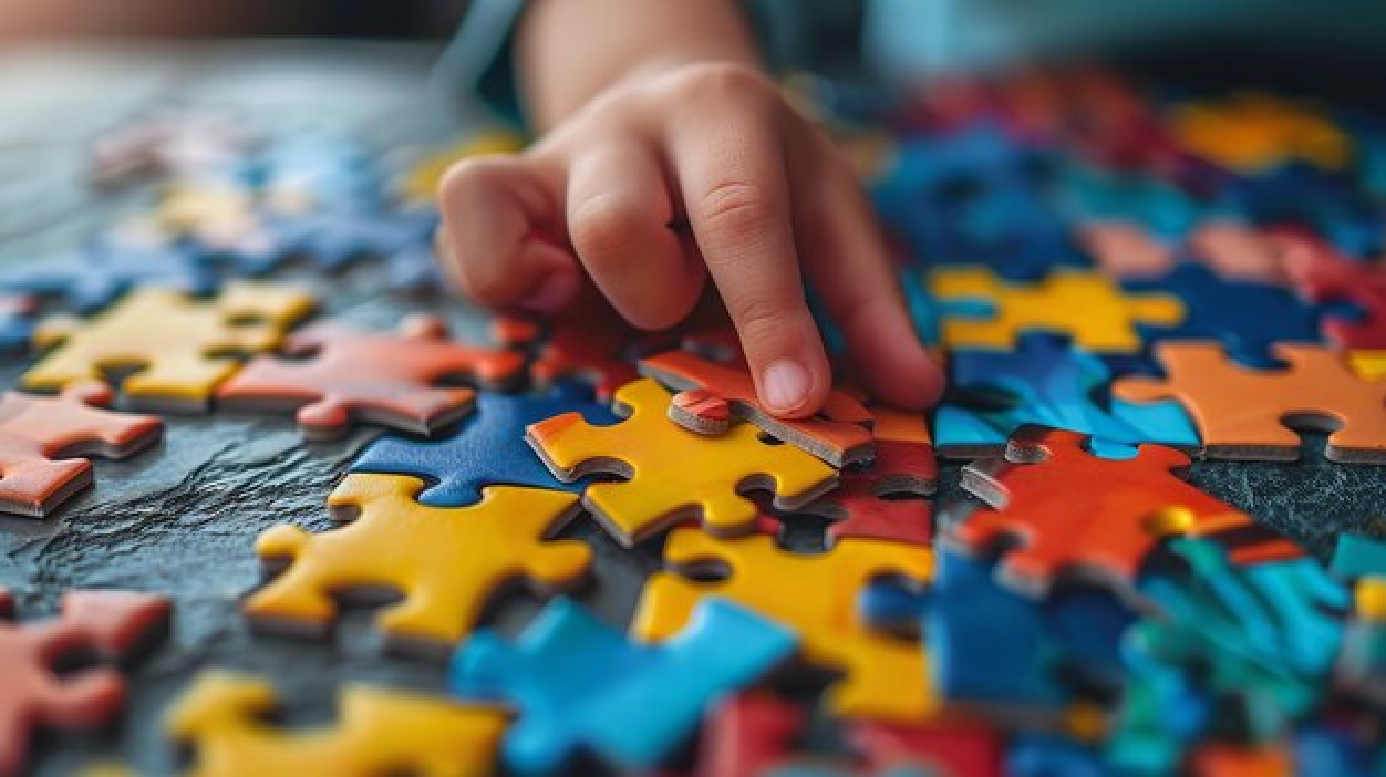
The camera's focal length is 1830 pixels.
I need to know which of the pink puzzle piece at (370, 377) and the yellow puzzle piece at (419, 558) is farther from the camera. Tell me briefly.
The pink puzzle piece.
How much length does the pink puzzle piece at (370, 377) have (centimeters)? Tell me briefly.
4.1 cm or so.
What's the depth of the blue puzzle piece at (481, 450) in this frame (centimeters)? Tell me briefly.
Roughly 22.6 cm.
